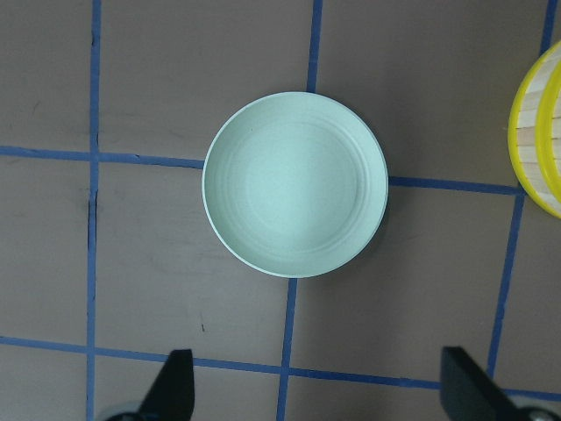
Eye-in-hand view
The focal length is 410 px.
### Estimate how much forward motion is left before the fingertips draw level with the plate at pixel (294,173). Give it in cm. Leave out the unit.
30.5

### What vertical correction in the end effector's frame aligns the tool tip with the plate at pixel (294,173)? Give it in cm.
up by 6.9

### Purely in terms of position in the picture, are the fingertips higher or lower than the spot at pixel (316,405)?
higher

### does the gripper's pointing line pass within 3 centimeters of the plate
nope

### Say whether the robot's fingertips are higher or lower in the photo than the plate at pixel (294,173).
lower

